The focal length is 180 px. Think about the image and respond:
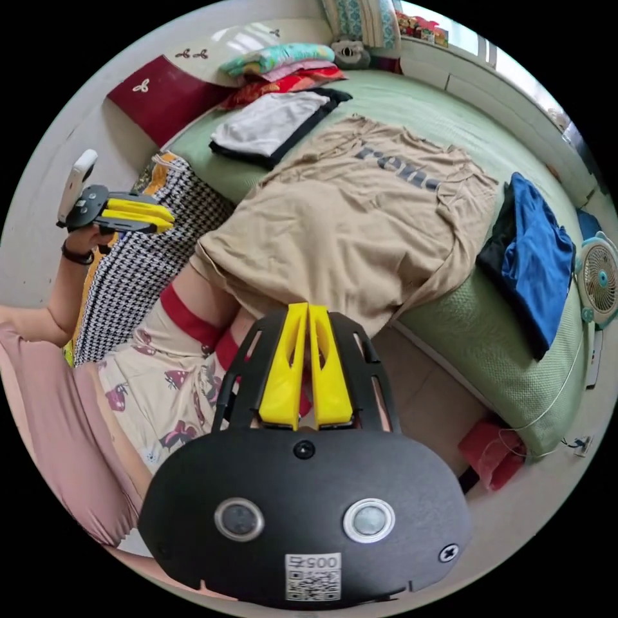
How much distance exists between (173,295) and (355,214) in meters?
0.364

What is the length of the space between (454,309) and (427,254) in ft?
0.351

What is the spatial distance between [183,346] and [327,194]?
40.3 cm

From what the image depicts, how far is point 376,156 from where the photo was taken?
0.310 meters

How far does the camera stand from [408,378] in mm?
651

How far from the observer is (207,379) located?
262 mm

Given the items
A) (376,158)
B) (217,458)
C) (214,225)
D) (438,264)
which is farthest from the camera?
(214,225)

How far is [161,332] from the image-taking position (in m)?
0.269

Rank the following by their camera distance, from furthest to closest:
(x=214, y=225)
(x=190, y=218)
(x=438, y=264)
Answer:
(x=214, y=225) > (x=190, y=218) > (x=438, y=264)

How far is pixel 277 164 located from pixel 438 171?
39.6 cm

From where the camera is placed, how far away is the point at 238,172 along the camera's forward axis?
38.7cm

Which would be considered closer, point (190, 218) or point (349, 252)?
point (349, 252)

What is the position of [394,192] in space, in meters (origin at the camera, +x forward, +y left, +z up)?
(0.286, -0.163, 0.233)

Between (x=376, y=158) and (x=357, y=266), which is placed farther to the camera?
(x=376, y=158)

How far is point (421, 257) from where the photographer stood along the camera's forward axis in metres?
0.261

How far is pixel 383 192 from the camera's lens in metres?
0.289

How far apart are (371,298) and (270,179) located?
358 millimetres

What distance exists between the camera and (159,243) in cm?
53.4

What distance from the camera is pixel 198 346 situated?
0.985 feet

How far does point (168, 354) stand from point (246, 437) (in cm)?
34.1

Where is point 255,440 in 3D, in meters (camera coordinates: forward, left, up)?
(0.046, 0.017, -0.040)

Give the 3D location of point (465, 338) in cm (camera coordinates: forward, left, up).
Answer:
(25.4, -28.1, -5.0)

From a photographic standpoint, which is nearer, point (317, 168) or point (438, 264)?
point (438, 264)
